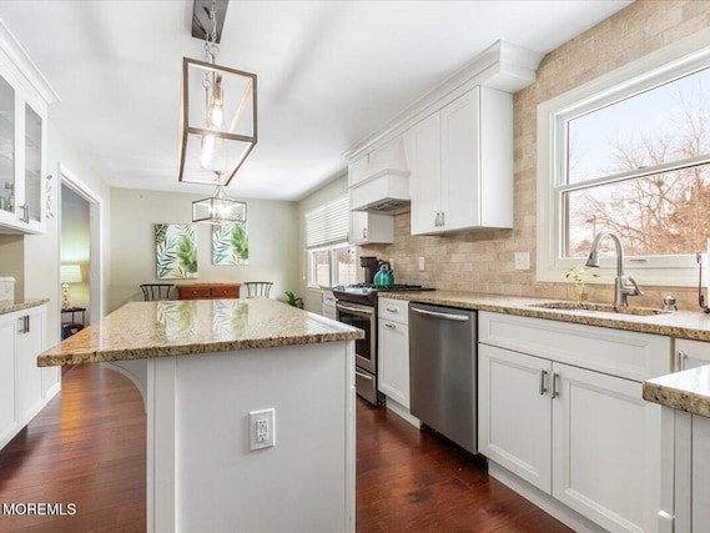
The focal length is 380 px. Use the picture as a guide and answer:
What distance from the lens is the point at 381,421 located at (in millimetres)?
2825

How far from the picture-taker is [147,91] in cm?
285

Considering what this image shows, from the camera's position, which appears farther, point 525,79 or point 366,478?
point 525,79

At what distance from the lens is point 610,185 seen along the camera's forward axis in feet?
7.14

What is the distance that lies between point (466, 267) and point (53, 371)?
3530 millimetres

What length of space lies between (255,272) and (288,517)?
5879mm

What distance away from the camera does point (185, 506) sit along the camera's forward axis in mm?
1134

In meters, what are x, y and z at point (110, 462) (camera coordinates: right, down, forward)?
(-1.42, 1.13, 2.19)

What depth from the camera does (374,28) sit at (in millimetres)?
2142

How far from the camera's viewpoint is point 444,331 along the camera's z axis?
232 centimetres

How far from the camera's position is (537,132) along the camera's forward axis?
2.47m

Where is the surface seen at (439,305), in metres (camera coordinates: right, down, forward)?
(0.52, 0.24, 2.35)

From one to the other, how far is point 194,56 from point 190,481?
2.42m

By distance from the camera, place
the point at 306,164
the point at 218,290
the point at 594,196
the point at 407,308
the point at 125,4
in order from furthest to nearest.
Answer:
the point at 218,290
the point at 306,164
the point at 407,308
the point at 594,196
the point at 125,4

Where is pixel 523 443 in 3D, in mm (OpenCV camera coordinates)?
(806, 848, 1837)

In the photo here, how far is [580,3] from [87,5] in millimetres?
2497

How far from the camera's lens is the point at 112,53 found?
2.33 m

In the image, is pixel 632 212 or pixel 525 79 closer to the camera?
pixel 632 212

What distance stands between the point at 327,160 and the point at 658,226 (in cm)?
347

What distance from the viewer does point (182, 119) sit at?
1.52 m

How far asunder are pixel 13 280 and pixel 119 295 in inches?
143

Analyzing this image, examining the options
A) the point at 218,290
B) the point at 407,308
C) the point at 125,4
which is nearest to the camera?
the point at 125,4

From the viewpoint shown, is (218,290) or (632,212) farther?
(218,290)
